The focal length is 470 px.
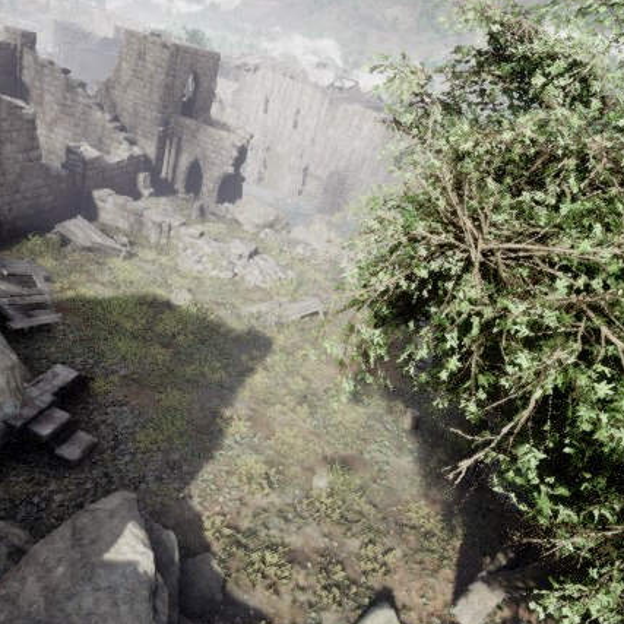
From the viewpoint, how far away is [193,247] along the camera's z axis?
79.8 feet

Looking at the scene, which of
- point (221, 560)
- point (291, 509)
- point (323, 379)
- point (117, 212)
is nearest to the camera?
point (221, 560)

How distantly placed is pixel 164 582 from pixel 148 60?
106 ft

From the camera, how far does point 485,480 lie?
14430 mm

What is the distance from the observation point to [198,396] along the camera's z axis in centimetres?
1462

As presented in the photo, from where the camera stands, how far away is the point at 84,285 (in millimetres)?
18837

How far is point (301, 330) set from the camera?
19.7 meters

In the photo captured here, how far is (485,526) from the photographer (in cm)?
1284

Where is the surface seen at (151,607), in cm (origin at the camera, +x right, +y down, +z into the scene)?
(-264, 479, 769)

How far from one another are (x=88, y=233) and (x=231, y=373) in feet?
38.8

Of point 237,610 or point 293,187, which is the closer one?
point 237,610

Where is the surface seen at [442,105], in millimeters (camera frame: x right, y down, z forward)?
(1822, -2930, 6633)

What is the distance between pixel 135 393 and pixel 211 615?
680 cm

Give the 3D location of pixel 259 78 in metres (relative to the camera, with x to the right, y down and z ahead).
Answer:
(-8.08, -35.43, 68.59)

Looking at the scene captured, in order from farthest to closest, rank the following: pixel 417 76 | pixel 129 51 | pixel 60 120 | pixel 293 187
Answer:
1. pixel 293 187
2. pixel 129 51
3. pixel 60 120
4. pixel 417 76

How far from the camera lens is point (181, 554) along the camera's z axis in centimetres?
1014

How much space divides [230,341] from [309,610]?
9.83 metres

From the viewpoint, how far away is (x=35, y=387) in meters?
12.0

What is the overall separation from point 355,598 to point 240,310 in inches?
479

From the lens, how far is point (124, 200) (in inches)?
962

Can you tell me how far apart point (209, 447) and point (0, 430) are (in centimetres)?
514

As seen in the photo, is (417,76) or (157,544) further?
(157,544)

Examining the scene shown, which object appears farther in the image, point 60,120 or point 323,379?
point 60,120
